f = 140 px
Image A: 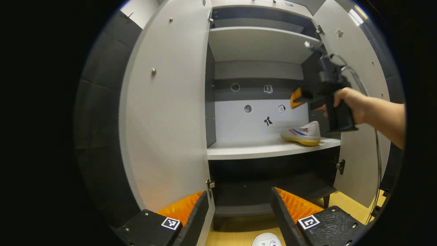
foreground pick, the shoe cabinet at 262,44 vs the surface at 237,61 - the shoe cabinet at 262,44
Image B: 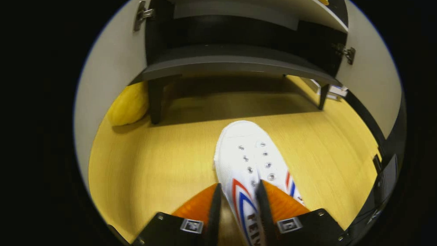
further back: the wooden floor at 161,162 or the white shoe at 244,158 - the wooden floor
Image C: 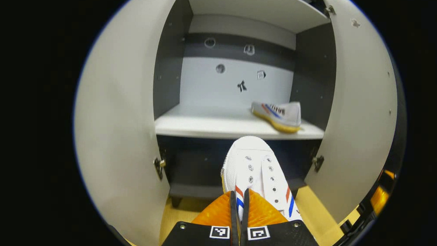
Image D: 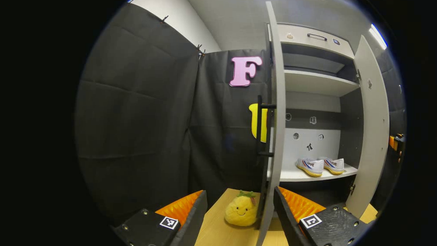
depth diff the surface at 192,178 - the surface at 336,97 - 57 centimeters
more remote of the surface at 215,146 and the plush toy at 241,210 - the surface at 215,146
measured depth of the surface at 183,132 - 124 centimeters
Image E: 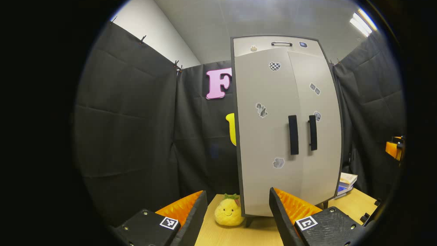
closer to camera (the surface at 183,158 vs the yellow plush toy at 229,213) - the yellow plush toy at 229,213
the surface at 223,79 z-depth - 133 centimeters
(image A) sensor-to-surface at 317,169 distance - 45 centimeters
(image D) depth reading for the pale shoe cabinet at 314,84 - 54 centimeters
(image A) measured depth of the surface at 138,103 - 13 centimeters
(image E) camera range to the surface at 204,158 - 122 centimeters
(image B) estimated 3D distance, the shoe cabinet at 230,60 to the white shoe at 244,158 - 14 centimeters
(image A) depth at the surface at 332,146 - 31 centimeters
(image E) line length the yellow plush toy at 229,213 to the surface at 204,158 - 65 centimeters
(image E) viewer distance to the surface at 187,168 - 126 centimeters
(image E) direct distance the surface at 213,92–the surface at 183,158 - 79 centimeters
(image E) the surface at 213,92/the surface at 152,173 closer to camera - the surface at 152,173
